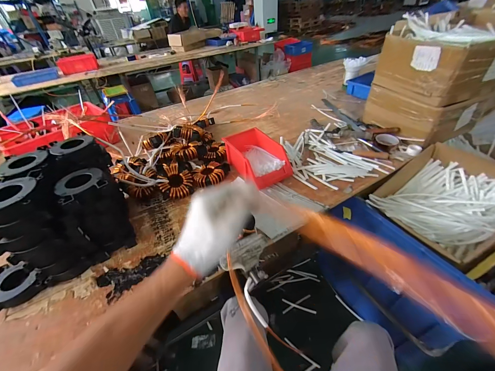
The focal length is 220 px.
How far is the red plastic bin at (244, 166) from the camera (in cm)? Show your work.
Opposite edges: (245, 130), (267, 187)
Actual size ≈ 23.0 cm
Size in pixels = √((267 − 245)² + (187 − 130)²) = 61 px
Depth = focal length × actual size / size in pixels = 220 × 23.0 / 61 = 83.0 cm
